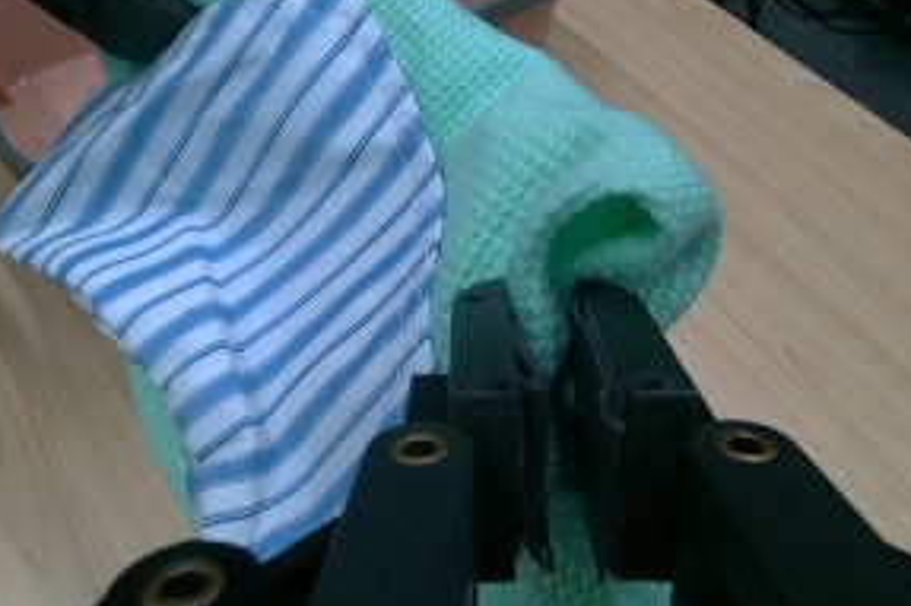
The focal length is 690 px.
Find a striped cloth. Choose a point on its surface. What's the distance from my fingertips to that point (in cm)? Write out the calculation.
Where the fingertips would meet: at (539, 328), depth ≈ 11.2 cm
Striped cloth: at (226, 210), depth ≈ 14.1 cm
Forward = object depth - fingertip depth = 14.1 - 11.2 = 2.9 cm
Right of the fingertips ≈ -6.1 cm
Down from the fingertips ≈ -2.2 cm
Total distance = √(forward² + right² + down²) = √(2.9² + (-6.1)² + (-2.2)²) = 7.1 cm
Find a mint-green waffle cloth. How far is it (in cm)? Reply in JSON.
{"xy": [582, 201], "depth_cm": 9.6}
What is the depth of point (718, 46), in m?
0.44
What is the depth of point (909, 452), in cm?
29.7
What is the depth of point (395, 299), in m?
0.13
